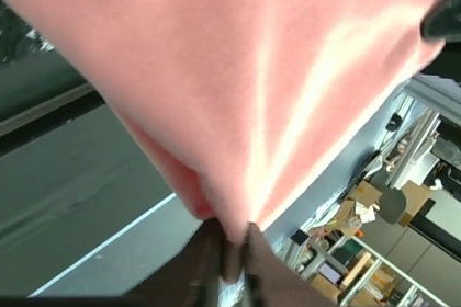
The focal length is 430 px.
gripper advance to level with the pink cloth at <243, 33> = 5.3 cm.
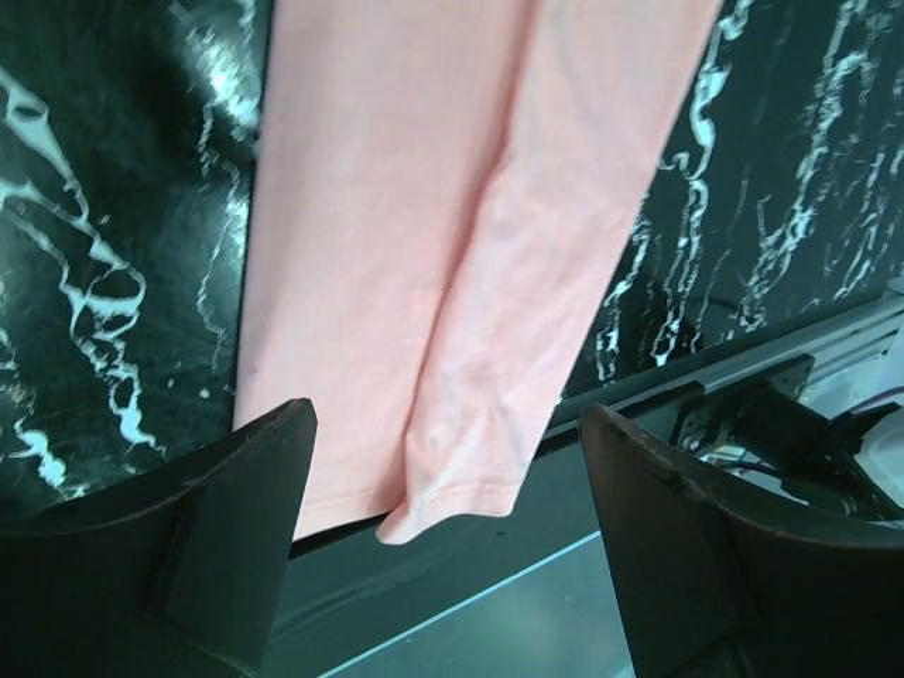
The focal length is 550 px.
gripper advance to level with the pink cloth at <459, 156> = 14.5 cm.
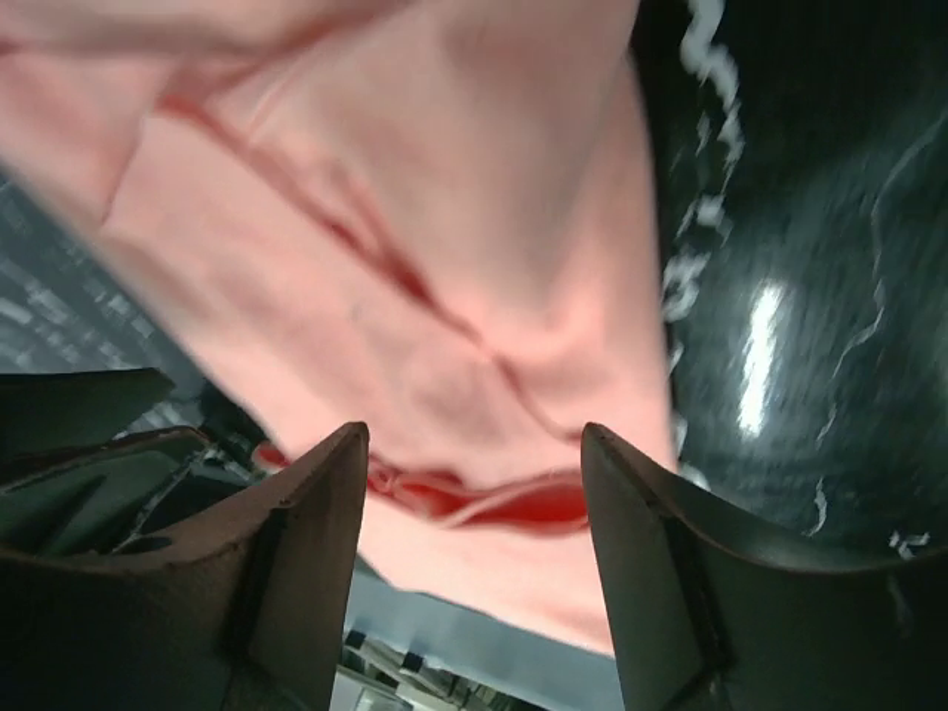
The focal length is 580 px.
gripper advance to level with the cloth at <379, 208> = 5.0 cm.
